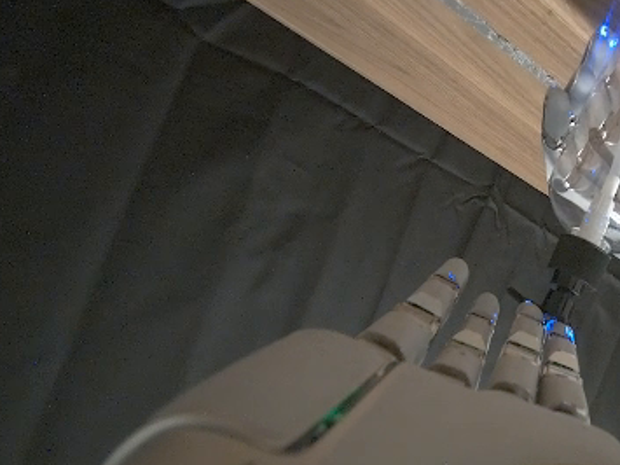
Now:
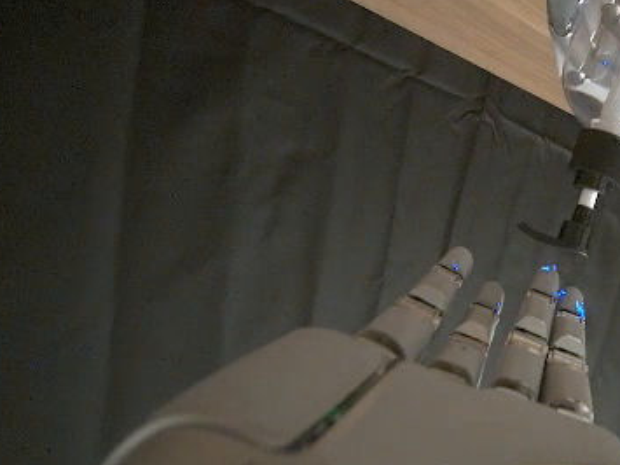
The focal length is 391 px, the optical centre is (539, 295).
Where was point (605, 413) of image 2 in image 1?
out of view
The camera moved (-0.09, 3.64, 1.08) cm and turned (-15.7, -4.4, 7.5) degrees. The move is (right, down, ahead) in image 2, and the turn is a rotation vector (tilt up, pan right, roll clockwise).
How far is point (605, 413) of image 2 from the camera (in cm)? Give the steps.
Match in image 1: out of view, so can't triangulate
Depth ≈ 90.4 cm
